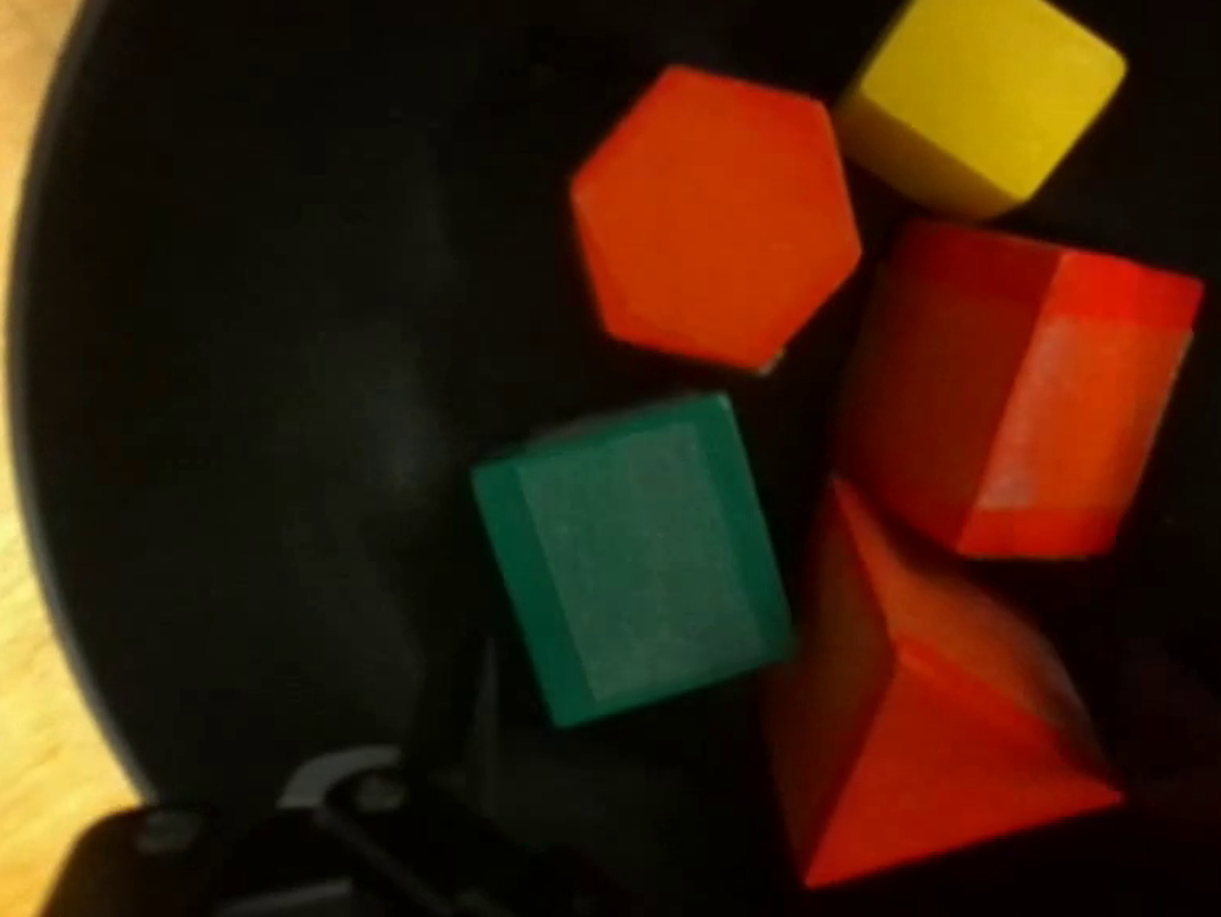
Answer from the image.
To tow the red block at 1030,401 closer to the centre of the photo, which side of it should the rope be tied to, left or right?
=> Left
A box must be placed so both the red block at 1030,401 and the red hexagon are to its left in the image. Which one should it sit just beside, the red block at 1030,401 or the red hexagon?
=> The red block
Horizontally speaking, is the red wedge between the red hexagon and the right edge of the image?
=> Yes
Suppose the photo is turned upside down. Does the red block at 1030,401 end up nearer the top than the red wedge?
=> No
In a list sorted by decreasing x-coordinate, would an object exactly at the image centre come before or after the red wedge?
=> After
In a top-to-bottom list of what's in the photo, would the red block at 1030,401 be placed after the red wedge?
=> No
